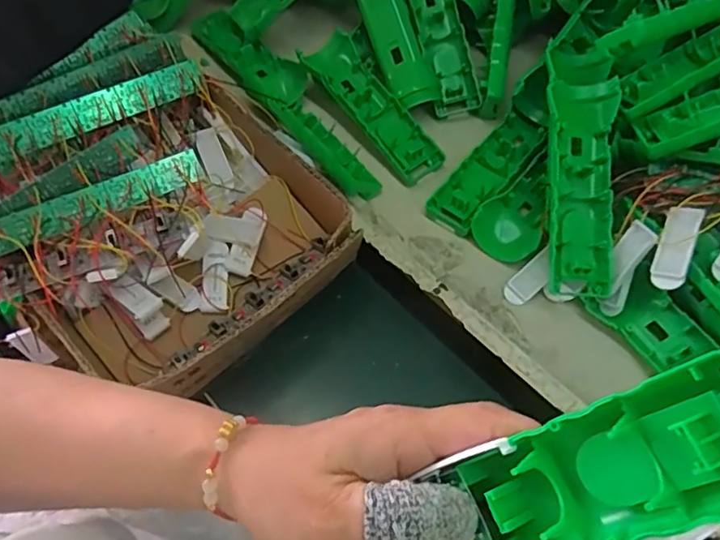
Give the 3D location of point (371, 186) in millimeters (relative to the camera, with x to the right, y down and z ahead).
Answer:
(9, -67, 479)

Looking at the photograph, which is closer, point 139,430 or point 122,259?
point 139,430

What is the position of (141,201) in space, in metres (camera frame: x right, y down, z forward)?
(-0.156, -0.049, 0.418)

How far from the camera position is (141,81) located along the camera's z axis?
17.64 inches

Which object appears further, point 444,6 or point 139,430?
point 444,6

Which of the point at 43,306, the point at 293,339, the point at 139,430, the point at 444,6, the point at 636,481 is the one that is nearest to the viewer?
the point at 636,481

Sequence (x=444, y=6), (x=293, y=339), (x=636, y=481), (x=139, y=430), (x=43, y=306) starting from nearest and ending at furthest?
(x=636, y=481) → (x=139, y=430) → (x=43, y=306) → (x=293, y=339) → (x=444, y=6)

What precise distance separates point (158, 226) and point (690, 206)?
34.8 cm

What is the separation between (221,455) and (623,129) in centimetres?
35.7

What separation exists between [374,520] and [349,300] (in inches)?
10.92

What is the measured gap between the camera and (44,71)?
1.399 feet

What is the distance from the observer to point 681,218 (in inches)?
15.33

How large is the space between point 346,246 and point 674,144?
222mm

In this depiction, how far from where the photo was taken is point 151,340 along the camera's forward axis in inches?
16.66

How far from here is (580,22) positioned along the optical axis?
47.4 centimetres

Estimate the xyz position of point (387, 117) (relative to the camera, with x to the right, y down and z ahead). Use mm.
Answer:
(24, -130, 510)

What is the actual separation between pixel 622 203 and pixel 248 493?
1.047 feet

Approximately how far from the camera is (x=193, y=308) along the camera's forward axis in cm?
43.7

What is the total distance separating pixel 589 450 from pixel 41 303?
33.8 centimetres

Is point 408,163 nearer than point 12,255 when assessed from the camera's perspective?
No

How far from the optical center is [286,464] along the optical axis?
8.82 inches

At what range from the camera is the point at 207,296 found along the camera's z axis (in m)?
0.438

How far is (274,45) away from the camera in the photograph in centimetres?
58.9
